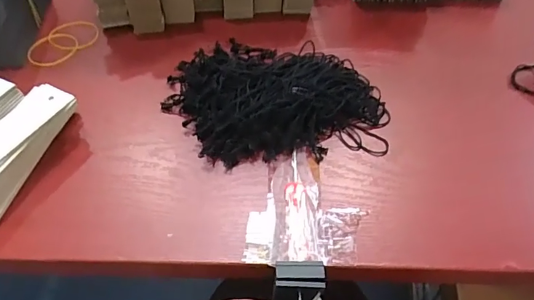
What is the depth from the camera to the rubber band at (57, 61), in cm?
43.5
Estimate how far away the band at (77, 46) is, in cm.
45.1
